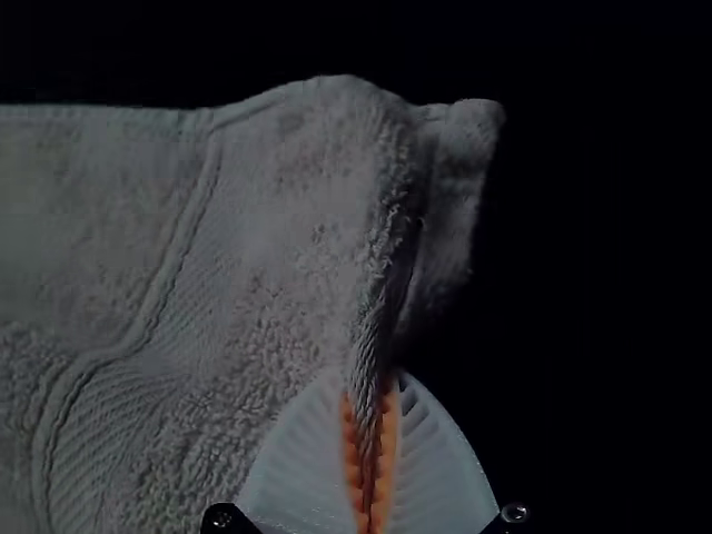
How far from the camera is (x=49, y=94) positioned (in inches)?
9.16
